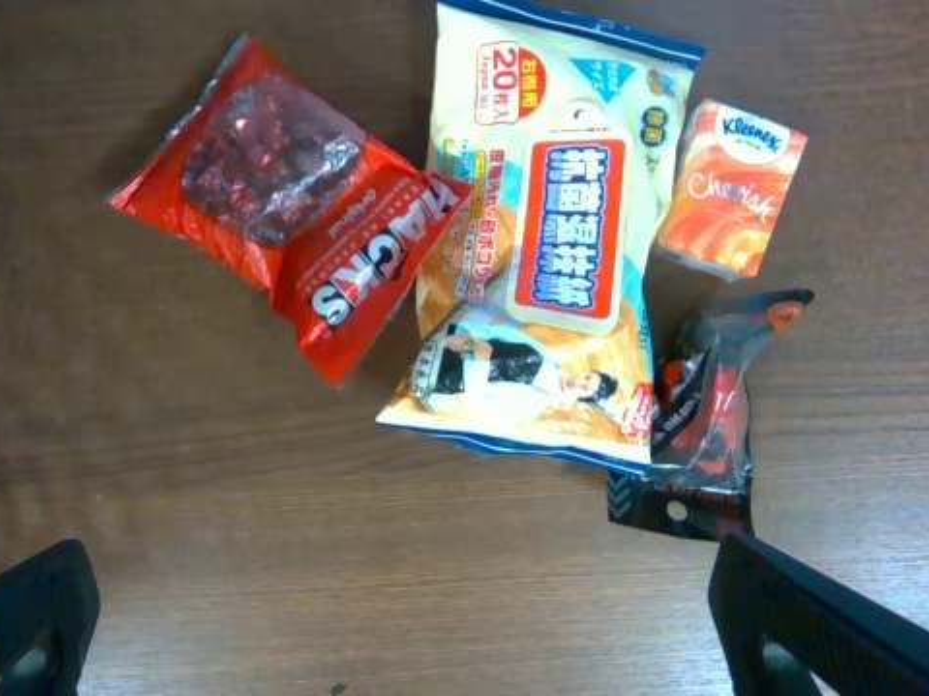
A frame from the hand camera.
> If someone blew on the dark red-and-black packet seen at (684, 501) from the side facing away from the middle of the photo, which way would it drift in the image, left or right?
Left
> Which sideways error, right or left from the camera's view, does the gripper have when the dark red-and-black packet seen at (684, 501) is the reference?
Left
